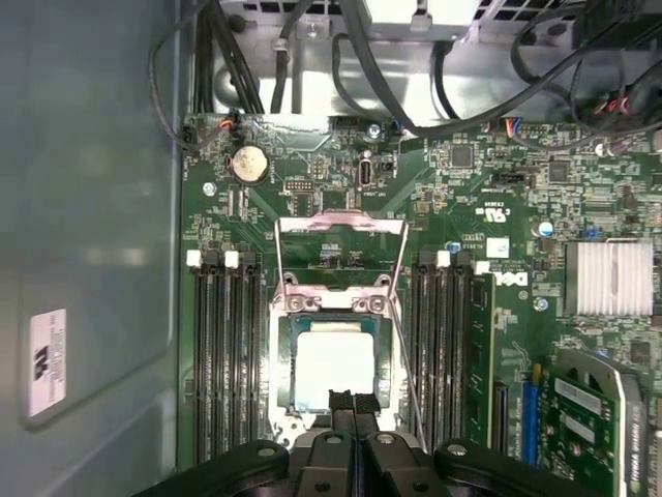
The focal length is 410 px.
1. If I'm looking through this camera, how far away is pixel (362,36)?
17.1 cm
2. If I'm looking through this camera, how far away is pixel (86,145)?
14.8 cm
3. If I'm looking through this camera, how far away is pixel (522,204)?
24.4 cm
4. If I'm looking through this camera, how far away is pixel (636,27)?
17.8 cm
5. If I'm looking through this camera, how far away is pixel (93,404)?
15.6 cm
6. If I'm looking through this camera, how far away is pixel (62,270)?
13.6 cm
